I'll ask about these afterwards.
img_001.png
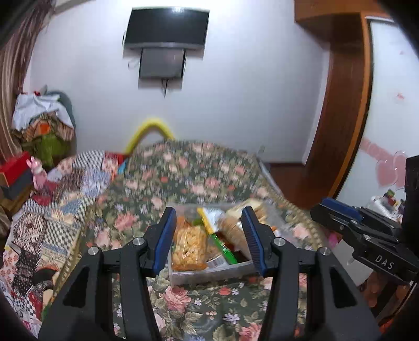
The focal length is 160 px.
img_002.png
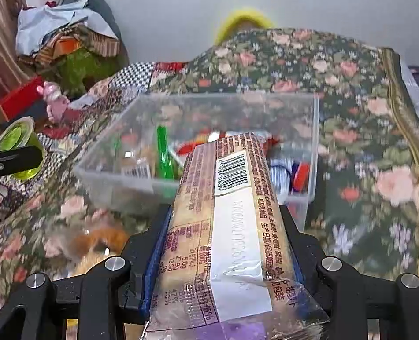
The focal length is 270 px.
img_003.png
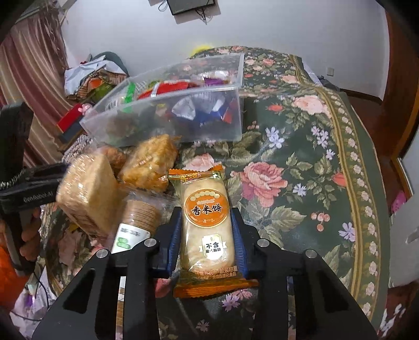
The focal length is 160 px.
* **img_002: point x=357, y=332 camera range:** 4.8 cm.
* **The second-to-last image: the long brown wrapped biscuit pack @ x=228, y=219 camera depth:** 9.0 cm.
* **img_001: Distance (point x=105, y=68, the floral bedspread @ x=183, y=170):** 131.7 cm.
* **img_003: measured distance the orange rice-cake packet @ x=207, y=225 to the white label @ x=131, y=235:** 5.8 cm.
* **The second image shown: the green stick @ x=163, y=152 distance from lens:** 28.2 cm.
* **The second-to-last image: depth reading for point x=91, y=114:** 101.5 cm.
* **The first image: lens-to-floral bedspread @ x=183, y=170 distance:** 64.8 cm.
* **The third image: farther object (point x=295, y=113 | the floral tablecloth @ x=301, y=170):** Point x=295, y=113.
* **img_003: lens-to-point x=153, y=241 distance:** 7.7 cm.
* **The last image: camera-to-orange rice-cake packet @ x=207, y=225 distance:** 10.1 cm.
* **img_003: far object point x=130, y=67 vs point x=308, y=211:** Point x=130, y=67.
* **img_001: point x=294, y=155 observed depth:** 212.6 cm.
